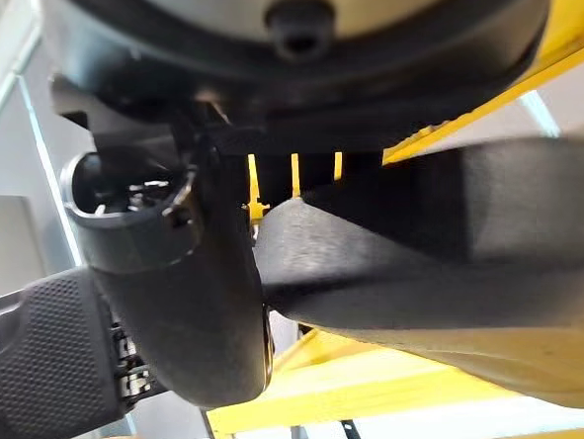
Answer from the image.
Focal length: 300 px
**Question:** Determine whether pixel (543, 381) or pixel (215, 208) is closer to the camera.
**Answer:** Pixel (215, 208)

**Question:** Is the distance from the camera to pixel (466, 76) smaller than the distance from the camera to pixel (328, 250)? Return a boolean.
**Answer:** True

**Question:** Pixel (325, 252) — depth?
**Answer:** Approximately 7.9 cm

**Question:** For this image, determine the depth of pixel (466, 169).
**Answer:** Approximately 6.5 cm

**Question:** How far away from the viewer does pixel (448, 328) sit?
**Answer:** Approximately 6.7 cm

